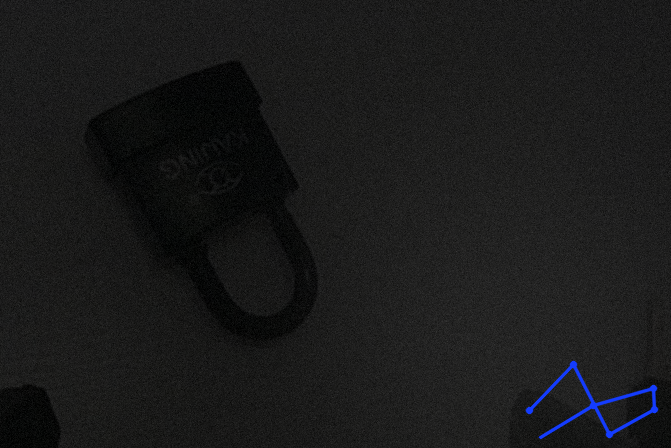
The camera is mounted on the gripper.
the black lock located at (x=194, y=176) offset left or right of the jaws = left 0.03m
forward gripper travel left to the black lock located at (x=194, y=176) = 0.11m
